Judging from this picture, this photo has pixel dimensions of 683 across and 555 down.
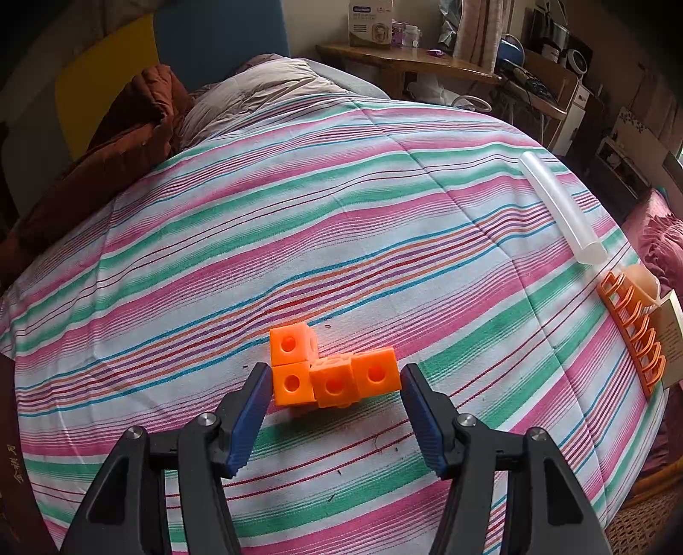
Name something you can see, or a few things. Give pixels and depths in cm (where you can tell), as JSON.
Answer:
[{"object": "clear tube", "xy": [564, 209]}, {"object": "striped bedspread", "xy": [299, 222], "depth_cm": 19.0}, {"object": "orange rack", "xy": [632, 333]}]

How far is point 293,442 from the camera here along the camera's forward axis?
0.389 feet

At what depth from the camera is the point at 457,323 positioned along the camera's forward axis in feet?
0.485

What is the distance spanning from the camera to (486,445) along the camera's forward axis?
0.198ft

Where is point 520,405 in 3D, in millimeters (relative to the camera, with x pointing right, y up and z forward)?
(110, -64, 118)

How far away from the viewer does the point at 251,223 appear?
191mm

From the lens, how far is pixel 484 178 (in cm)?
21.9

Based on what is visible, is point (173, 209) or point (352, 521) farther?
point (173, 209)

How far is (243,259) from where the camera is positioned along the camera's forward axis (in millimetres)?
175

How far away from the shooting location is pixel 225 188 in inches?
8.38

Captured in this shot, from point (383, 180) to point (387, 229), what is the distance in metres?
0.061

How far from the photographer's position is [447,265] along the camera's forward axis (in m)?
0.169

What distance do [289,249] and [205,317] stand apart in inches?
2.89

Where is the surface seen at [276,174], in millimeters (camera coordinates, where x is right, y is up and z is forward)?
(-55, 114, 219)

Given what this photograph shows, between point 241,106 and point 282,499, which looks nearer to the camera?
point 282,499

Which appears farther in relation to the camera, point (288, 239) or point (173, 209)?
point (173, 209)

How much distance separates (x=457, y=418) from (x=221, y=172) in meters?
0.275

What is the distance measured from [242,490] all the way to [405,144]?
1.081 feet
